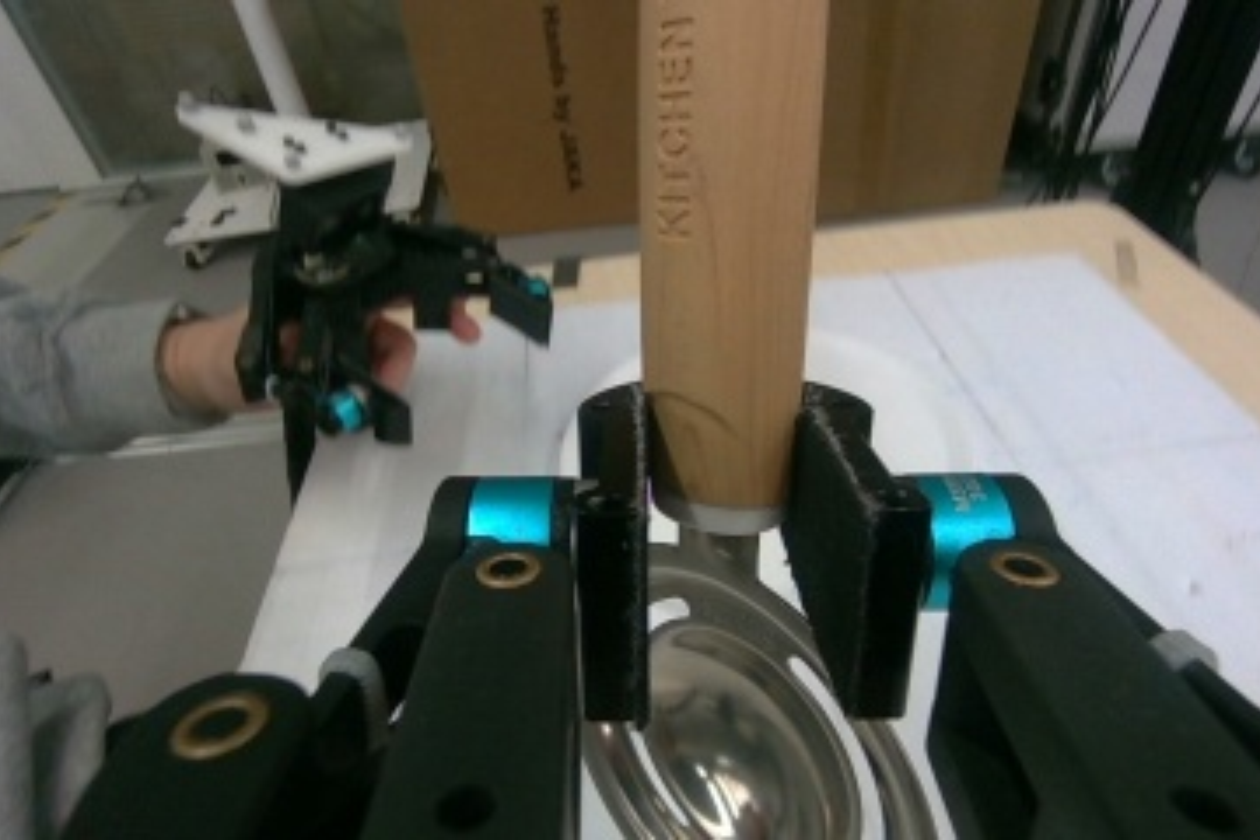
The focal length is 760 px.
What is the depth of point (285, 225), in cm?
33.5
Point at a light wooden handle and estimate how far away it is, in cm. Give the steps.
Position in the image: (729, 50)
Edge pixels: (642, 267), (806, 267)
Size in the image = 806 - 642 = 164 px
Real size ~ 2.0 cm
Depth = focal length * real size / size in the image = 760 * 2.0 / 164 = 9.3 cm
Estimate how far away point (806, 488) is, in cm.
9.5
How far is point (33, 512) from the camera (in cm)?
138.6
